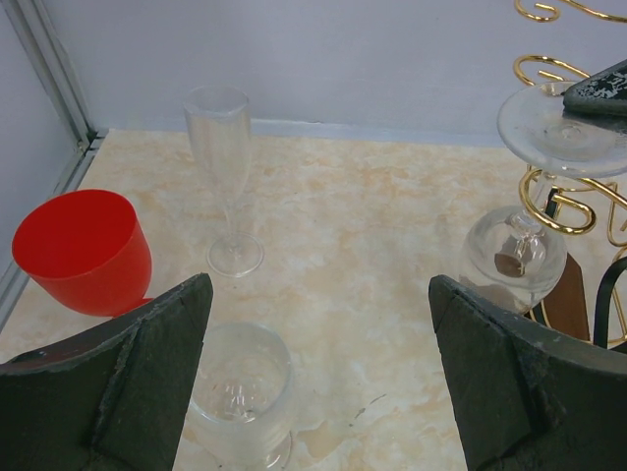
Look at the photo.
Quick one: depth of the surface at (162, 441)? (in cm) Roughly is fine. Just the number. 11
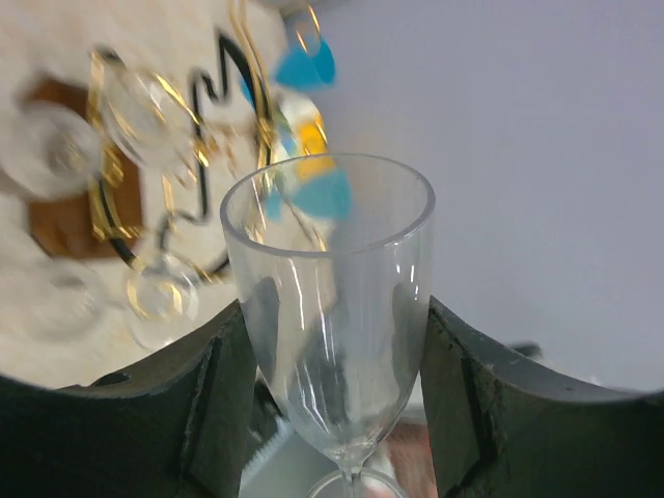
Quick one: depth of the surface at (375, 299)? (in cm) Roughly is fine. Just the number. 10
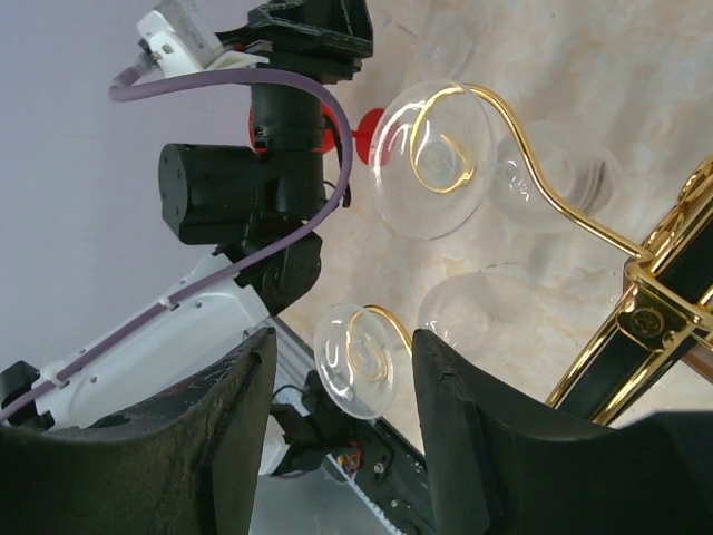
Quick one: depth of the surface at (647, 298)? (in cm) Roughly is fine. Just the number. 12
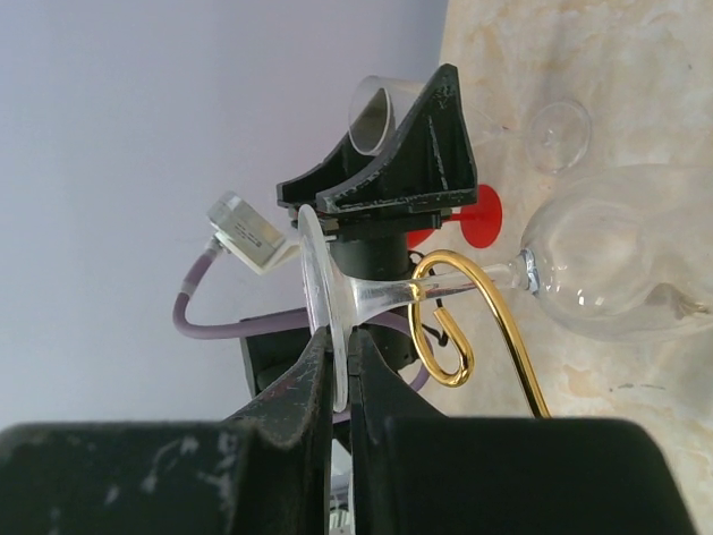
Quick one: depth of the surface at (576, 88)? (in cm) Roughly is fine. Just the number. 39
